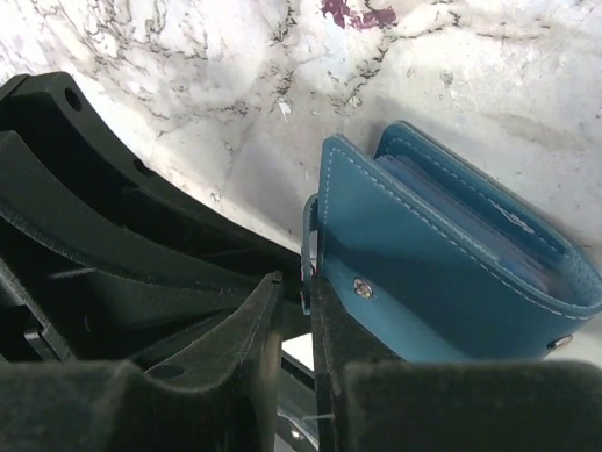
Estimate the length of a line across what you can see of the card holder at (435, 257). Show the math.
Real size ~ 7.7 cm
Edges: (318, 189), (554, 344)
Size in pixels = sqrt((554 - 318)**2 + (344 - 189)**2) = 282 px
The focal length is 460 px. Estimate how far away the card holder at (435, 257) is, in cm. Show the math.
Distance = focal length * real size / size in pixels = 460 * 7.7 / 282 = 12.6 cm
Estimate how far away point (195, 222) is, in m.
0.169
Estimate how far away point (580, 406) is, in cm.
3.1
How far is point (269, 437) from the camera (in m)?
0.106
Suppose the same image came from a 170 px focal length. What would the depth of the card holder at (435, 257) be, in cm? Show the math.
Distance = focal length * real size / size in pixels = 170 * 7.7 / 282 = 4.6 cm
